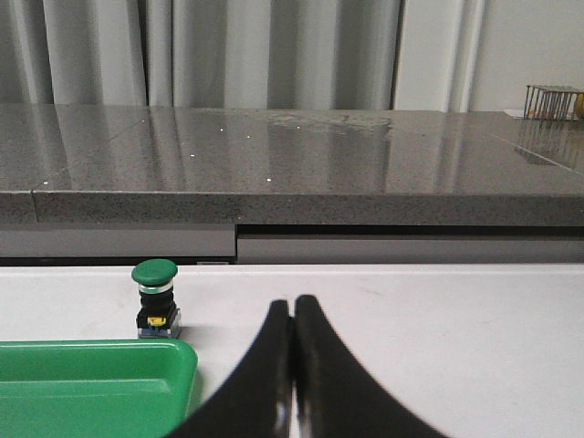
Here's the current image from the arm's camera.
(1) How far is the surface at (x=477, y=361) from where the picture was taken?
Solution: Approximately 41.1 cm
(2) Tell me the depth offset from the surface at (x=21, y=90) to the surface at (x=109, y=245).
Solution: Approximately -56.9 cm
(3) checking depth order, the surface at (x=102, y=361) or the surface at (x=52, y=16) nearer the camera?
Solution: The surface at (x=102, y=361)
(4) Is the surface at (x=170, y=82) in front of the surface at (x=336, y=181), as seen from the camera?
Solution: No
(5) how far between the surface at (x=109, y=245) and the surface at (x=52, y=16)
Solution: Approximately 76.3 cm
